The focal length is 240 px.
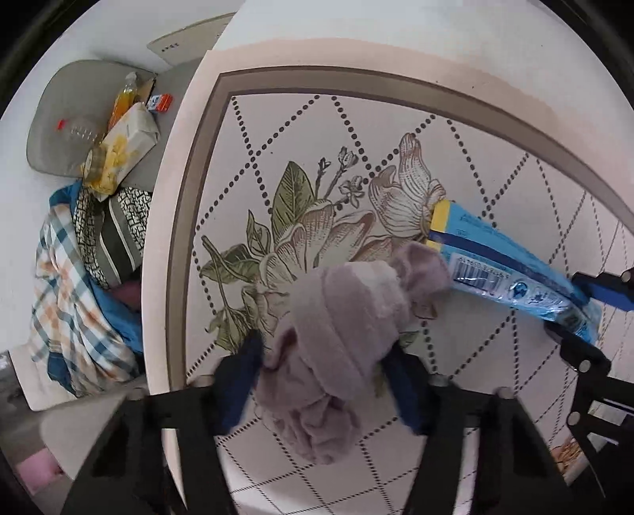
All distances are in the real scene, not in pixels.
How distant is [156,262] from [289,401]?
0.119 meters

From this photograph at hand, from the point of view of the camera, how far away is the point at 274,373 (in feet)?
0.330

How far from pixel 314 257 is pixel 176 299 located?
9.3cm

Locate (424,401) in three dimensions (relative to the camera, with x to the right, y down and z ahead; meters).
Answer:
(0.035, 0.043, 0.066)

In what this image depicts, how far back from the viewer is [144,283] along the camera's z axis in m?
0.139

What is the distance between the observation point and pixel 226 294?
0.412ft

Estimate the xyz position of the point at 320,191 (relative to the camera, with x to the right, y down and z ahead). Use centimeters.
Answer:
(0.1, -3.7, 11.0)

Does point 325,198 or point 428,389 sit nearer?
point 428,389

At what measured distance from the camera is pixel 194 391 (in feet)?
0.219

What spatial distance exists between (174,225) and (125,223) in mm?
540

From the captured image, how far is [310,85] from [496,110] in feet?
0.346

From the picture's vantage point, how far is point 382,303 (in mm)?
86

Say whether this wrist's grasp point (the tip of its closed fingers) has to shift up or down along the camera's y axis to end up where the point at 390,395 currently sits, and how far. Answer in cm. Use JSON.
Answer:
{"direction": "down", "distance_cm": 3.3}

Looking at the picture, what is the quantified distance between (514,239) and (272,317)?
0.436 ft

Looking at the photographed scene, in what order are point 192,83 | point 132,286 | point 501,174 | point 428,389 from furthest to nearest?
point 132,286 > point 192,83 > point 501,174 > point 428,389

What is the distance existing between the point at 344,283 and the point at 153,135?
24.85 inches

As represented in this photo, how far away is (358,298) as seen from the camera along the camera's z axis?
0.084 meters

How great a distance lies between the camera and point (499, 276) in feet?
0.287

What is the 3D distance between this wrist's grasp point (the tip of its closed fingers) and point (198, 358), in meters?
0.080

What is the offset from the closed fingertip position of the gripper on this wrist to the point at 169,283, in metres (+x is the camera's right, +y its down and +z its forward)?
(-0.095, -0.026, 0.003)

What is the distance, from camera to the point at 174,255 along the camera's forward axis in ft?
0.429

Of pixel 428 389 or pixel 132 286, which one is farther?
pixel 132 286

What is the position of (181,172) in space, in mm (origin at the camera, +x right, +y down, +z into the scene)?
(-85, -60, 124)

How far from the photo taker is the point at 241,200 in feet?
0.387

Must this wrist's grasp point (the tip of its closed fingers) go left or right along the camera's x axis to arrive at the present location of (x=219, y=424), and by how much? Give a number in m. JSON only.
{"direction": "left", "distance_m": 0.032}

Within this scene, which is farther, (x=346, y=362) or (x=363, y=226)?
(x=363, y=226)

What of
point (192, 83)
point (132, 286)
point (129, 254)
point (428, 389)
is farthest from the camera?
point (132, 286)
